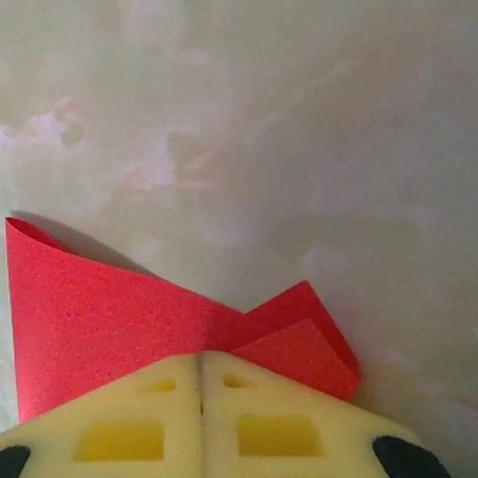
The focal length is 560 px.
Query: Determine the axial distance between the fingertips and the red paper near 92,321. Tell me briefly.
Result: I'd say 0.7 inches.
Query: What lateral offset separates the red paper near 92,321 from the gripper's fingertips? Tell me briefly.
Result: Looks like 0.8 inches left.
